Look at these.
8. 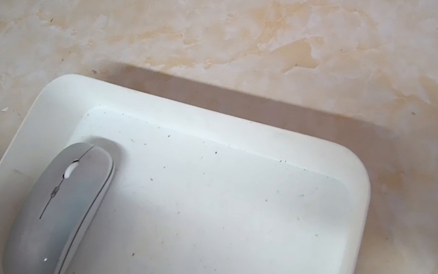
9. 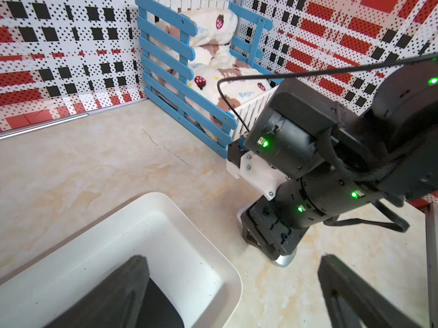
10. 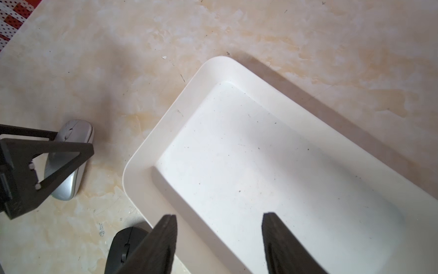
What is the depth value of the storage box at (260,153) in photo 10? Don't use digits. twenty-one centimetres
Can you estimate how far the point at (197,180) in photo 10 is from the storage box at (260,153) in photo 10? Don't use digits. nine centimetres
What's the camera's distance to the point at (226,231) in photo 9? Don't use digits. thirty-one centimetres
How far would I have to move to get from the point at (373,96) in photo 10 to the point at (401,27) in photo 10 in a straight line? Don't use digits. nine centimetres
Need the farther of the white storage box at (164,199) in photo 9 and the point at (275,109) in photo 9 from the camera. the white storage box at (164,199) in photo 9
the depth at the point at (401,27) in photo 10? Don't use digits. twenty centimetres
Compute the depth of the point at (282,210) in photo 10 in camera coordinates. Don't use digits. nineteen centimetres
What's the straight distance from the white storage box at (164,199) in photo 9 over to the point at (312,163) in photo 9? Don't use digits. twenty-two centimetres
